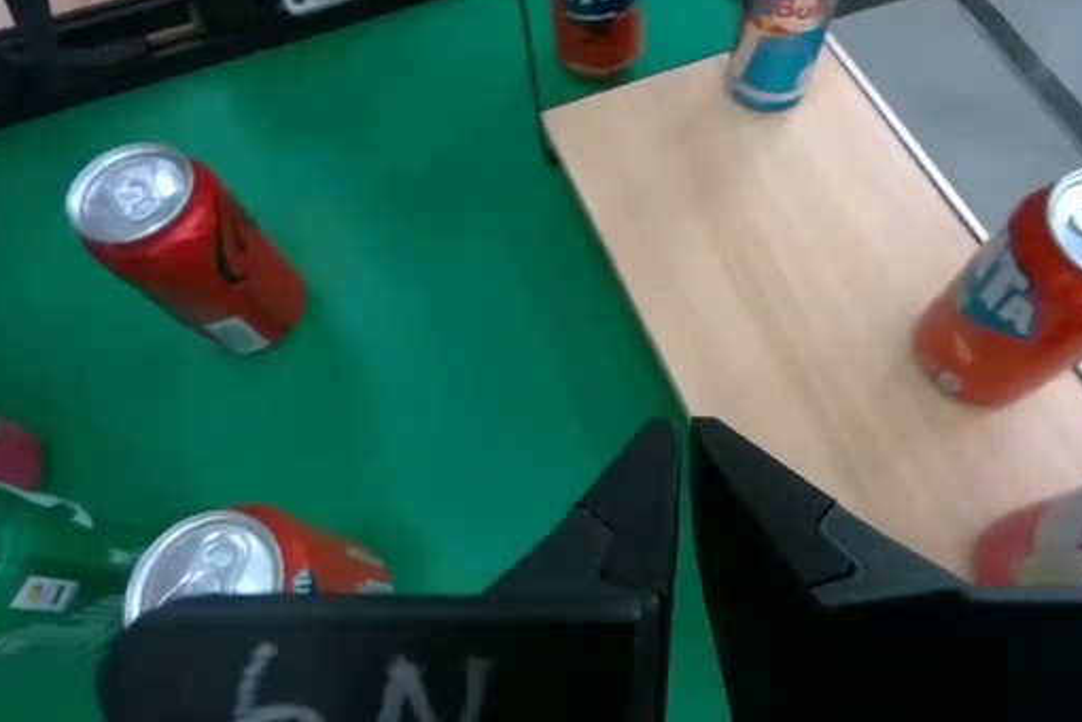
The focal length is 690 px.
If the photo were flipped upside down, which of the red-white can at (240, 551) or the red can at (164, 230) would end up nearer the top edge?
The red-white can.
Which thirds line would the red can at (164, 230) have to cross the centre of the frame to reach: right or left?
Right.
